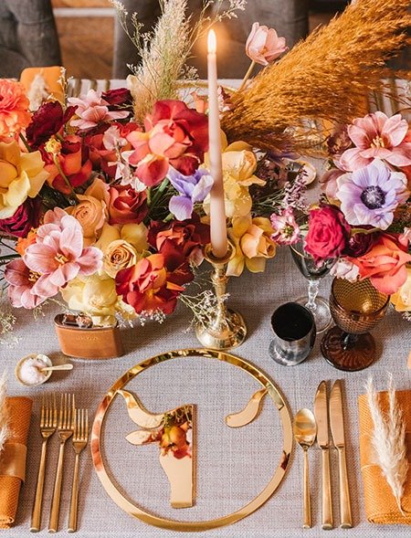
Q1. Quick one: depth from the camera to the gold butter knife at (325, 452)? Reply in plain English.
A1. Its depth is about 1.6 m.

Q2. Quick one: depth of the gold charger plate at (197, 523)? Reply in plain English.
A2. Its depth is about 1.5 m.

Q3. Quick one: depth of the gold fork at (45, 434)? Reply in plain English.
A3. Its depth is about 1.6 m.

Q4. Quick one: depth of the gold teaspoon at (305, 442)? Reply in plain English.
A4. Its depth is about 1.6 m.

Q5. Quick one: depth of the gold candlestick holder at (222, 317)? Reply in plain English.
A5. Its depth is about 1.7 m.

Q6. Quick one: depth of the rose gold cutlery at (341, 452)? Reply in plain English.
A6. Its depth is about 1.5 m.

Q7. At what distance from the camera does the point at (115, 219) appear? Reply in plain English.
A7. Estimated at 1.5 m.

